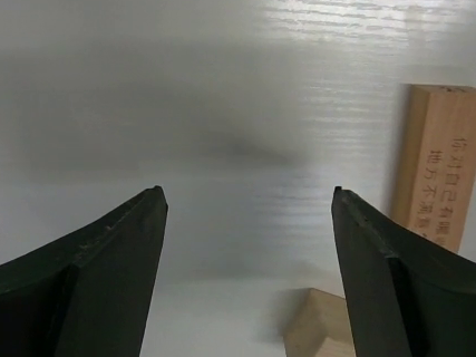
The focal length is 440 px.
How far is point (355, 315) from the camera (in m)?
0.117
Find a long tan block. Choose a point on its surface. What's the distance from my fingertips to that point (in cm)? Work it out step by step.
Where the fingertips would meet: pixel (246, 198), depth ≈ 14.9 cm
Long tan block: pixel (446, 118), depth ≈ 15.8 cm
Forward = object depth - fingertip depth = 15.8 - 14.9 = 0.9 cm
Right of the fingertips ≈ 7.2 cm
Down from the fingertips ≈ -2.8 cm
Total distance = √(forward² + right² + down²) = √(0.9² + 7.2² + (-2.8)²) = 7.8 cm
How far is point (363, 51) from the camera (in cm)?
16.0
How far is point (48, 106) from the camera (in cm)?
15.6
